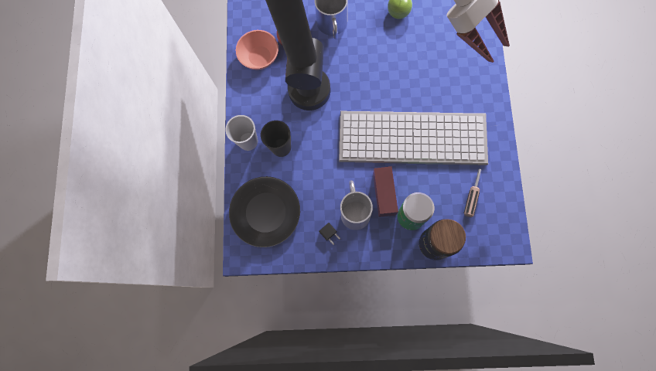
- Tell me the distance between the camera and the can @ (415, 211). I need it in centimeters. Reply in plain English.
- The can @ (415, 211) sits about 96.3 cm away.
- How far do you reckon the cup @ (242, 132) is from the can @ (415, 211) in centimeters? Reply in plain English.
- That's roughly 47.1 cm.
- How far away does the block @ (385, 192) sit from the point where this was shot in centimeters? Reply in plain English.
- That's 105.3 cm.
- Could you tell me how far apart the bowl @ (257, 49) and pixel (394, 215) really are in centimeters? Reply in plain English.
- Roughly 55.9 cm in a straight line.
